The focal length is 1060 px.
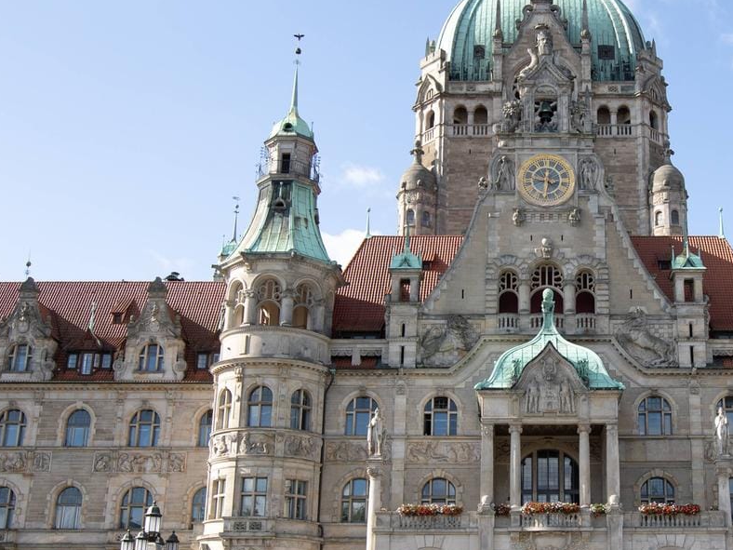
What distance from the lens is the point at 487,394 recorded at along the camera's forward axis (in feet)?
139

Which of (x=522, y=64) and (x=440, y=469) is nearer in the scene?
(x=440, y=469)

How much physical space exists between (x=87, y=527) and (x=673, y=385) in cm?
2595

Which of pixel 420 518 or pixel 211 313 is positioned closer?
pixel 420 518

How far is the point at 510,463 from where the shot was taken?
43.0 metres

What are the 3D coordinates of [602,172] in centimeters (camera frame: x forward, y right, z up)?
(4888, 1100, 480)

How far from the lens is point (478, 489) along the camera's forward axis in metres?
44.4

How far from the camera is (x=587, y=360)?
4246 centimetres

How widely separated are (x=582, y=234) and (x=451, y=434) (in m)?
10.8

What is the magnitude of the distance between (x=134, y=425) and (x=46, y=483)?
4.36 meters

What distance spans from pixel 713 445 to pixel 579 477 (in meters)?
6.12

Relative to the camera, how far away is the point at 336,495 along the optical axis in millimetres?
45741

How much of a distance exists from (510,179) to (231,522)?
770 inches

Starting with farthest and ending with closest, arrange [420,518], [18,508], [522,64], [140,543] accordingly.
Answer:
[522,64] → [18,508] → [420,518] → [140,543]

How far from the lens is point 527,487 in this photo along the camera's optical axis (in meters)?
43.8

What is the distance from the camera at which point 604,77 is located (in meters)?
64.4

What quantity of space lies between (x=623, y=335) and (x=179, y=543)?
21122mm

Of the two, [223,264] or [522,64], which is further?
[522,64]

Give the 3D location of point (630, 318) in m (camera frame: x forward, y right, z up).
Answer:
(46.01, 11.68, -1.90)

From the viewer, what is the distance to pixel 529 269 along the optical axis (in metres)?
47.4

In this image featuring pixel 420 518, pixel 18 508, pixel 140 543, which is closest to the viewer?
pixel 140 543

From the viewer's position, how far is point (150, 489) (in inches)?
1896

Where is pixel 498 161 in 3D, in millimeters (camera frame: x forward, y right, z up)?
(49656, 6204, 5292)
